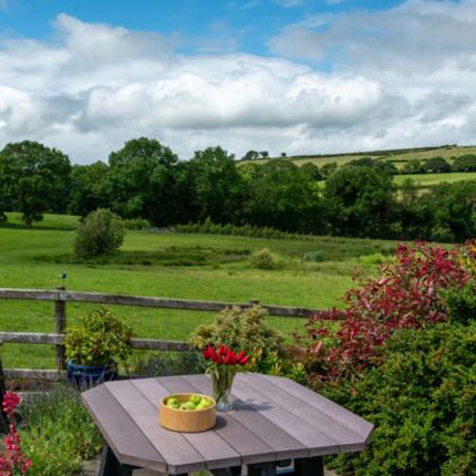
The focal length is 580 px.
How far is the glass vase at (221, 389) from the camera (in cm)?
364.3
